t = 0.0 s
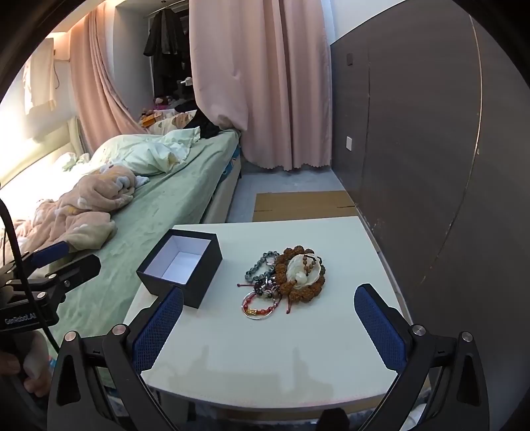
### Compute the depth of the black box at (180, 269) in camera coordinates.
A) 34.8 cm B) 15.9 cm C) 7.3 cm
A

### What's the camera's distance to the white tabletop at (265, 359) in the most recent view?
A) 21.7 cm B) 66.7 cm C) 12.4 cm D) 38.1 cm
A

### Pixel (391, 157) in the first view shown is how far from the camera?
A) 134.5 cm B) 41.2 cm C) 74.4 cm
C

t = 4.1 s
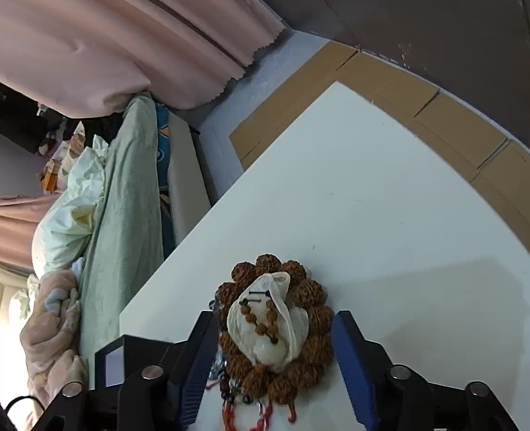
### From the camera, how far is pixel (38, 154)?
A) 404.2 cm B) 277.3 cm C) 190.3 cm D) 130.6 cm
C

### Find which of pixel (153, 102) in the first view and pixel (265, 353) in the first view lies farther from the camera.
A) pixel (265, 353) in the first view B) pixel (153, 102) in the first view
B

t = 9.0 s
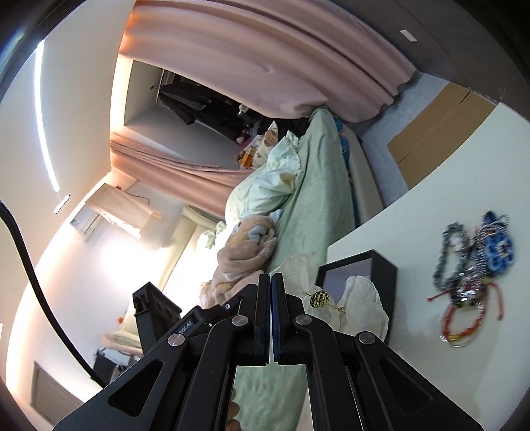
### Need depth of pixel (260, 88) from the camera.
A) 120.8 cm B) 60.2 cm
A

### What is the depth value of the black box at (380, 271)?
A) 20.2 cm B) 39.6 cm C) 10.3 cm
A

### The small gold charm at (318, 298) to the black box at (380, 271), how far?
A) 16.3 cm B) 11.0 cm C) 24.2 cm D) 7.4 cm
B

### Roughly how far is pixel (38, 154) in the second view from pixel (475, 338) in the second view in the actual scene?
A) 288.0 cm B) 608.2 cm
A

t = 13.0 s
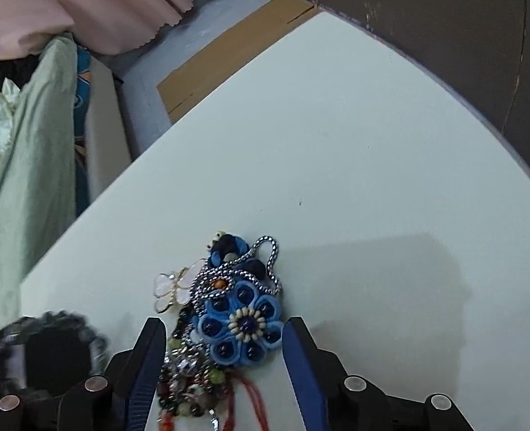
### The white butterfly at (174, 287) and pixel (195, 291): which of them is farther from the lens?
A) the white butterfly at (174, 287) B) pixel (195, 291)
A

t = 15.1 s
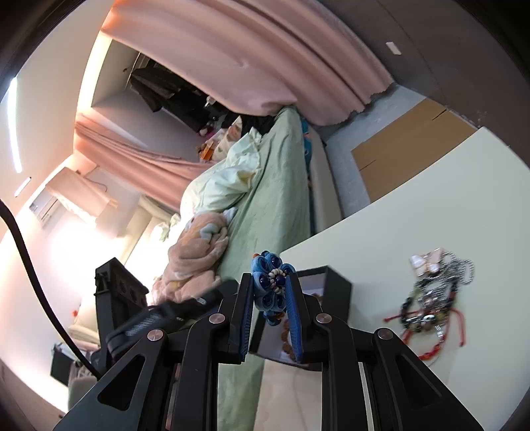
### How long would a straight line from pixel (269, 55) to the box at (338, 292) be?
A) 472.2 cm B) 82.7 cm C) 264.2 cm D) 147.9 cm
D

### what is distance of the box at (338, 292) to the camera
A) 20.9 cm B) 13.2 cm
A

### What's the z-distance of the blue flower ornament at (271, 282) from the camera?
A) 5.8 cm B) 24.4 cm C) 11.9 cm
C

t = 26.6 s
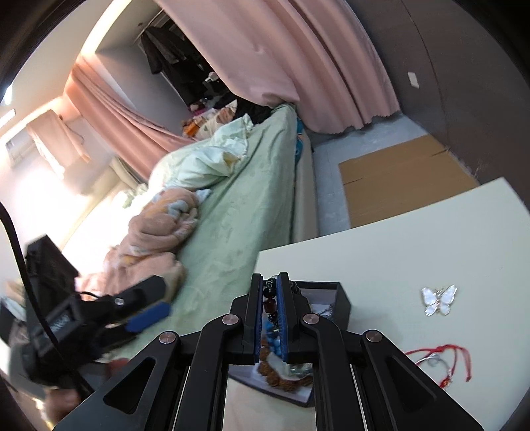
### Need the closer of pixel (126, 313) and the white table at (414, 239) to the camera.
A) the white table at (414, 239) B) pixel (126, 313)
B

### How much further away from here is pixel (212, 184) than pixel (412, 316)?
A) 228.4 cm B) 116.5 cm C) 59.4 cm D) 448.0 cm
C

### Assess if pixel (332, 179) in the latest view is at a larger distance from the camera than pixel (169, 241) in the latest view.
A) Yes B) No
A

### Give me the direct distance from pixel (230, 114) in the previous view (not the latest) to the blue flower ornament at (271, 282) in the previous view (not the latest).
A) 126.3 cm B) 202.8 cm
B

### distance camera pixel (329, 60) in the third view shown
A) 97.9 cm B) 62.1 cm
A

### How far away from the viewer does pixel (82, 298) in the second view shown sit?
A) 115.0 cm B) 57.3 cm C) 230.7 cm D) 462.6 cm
B

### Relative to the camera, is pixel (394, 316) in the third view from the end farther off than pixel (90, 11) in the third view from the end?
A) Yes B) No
B

